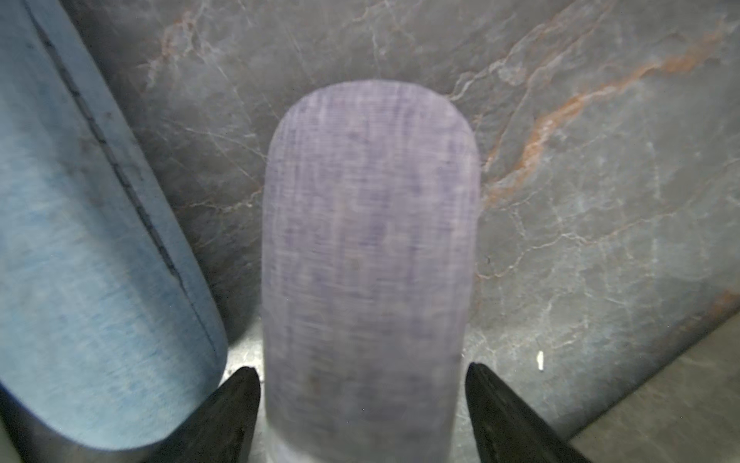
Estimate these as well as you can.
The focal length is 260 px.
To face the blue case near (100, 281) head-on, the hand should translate 7 centimetres left and 5 centimetres up.
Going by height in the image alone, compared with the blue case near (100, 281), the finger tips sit lower.
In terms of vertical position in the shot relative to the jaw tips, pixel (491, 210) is further up.
